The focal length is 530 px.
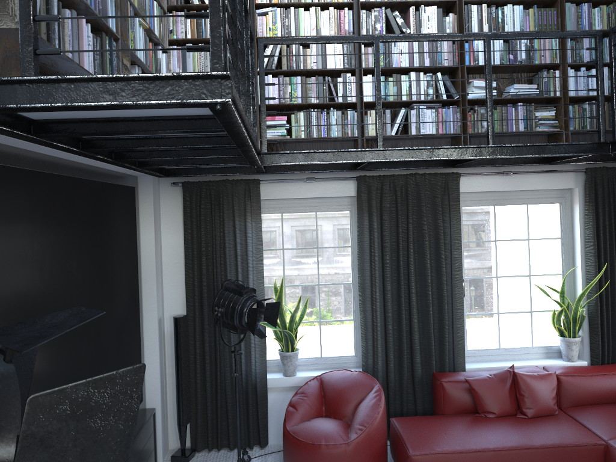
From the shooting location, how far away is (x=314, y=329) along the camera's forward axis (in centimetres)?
497

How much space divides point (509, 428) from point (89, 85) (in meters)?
3.86

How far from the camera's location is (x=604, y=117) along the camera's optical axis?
13.1 feet

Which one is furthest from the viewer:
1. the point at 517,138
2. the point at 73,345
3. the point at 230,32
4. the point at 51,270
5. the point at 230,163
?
the point at 517,138

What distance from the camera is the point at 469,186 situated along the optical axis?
4.89 meters

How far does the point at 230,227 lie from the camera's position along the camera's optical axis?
4.67 meters

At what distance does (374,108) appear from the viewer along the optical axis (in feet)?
15.1

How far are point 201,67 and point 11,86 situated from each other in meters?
3.01

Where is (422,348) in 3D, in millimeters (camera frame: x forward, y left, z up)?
(4789, -1030, -1249)

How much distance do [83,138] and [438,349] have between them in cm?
348

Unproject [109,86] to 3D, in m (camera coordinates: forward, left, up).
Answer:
(1.64, 0.61, 0.38)

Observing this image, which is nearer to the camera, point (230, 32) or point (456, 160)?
point (230, 32)

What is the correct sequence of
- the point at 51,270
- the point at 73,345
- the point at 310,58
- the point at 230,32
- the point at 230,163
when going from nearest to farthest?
the point at 230,32 → the point at 51,270 → the point at 73,345 → the point at 230,163 → the point at 310,58

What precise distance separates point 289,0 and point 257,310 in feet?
8.58

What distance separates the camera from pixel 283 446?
4140 mm

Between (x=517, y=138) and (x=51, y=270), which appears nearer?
(x=51, y=270)

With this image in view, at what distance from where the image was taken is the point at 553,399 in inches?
170

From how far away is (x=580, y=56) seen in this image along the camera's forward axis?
4677 millimetres

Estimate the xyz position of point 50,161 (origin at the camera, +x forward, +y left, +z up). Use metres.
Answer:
(2.80, 1.35, 0.25)

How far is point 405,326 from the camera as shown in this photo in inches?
186

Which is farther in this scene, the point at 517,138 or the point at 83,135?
the point at 517,138

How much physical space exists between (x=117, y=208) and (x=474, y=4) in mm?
3485

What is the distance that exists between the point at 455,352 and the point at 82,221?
10.9 ft
